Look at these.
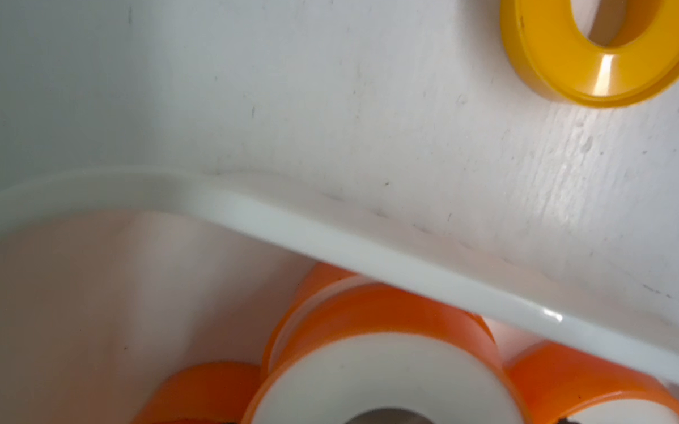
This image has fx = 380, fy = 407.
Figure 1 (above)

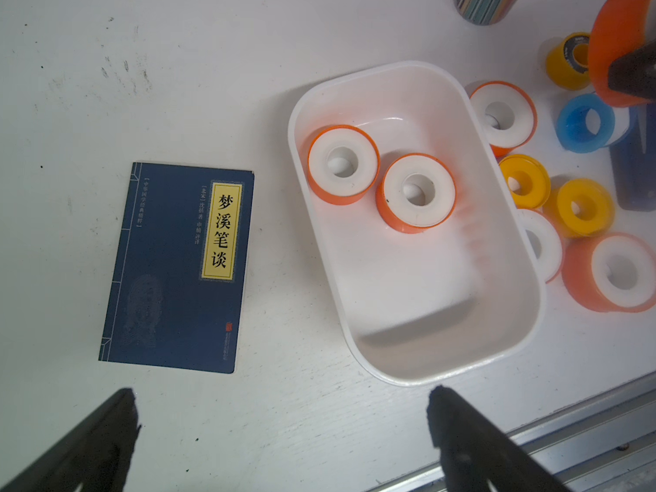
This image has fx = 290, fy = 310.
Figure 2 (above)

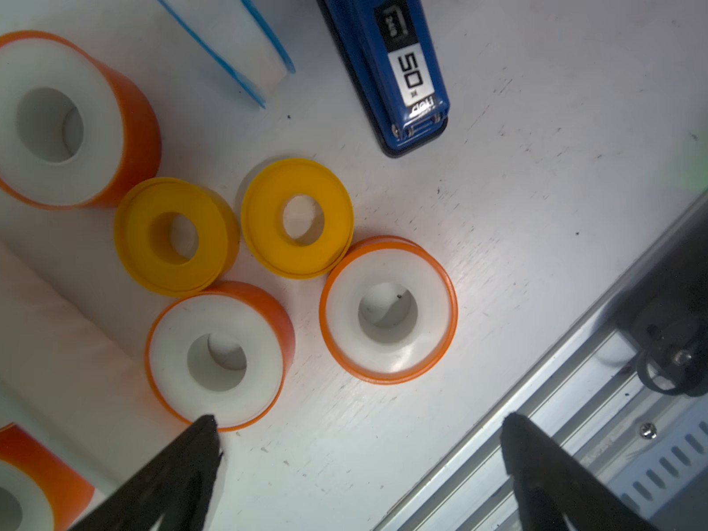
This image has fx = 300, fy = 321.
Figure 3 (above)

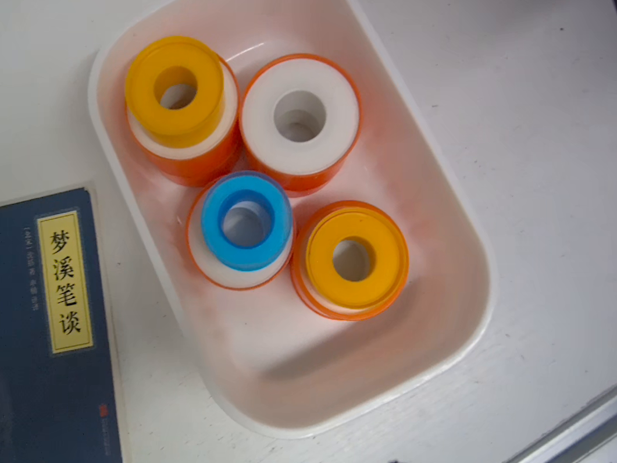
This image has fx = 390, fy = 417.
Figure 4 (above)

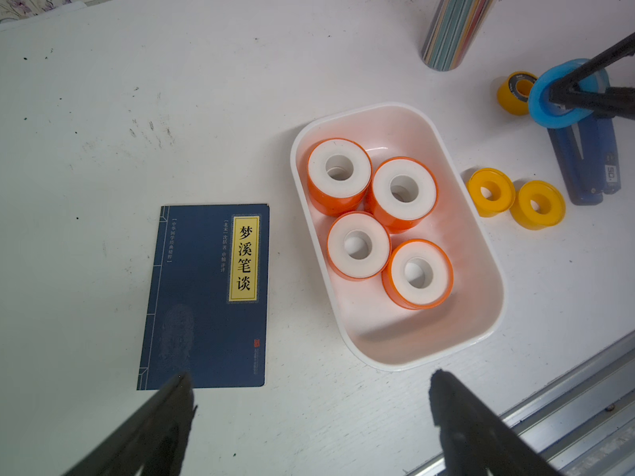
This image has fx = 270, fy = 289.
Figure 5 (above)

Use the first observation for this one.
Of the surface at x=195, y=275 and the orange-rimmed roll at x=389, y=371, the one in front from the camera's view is the orange-rimmed roll at x=389, y=371.
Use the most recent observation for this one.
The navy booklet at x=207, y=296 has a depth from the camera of 290 mm.
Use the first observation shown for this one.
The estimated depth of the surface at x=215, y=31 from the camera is 121 mm.
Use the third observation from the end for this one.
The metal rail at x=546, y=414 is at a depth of 181 mm.
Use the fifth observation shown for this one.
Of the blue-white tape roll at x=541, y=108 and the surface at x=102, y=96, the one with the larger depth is the surface at x=102, y=96.
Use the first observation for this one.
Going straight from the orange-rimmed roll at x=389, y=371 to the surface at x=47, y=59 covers 128 mm.
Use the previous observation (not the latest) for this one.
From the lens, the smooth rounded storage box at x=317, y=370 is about 261 mm away.
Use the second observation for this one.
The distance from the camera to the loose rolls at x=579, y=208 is 343 mm.
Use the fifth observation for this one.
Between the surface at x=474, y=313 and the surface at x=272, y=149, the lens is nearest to the surface at x=474, y=313.
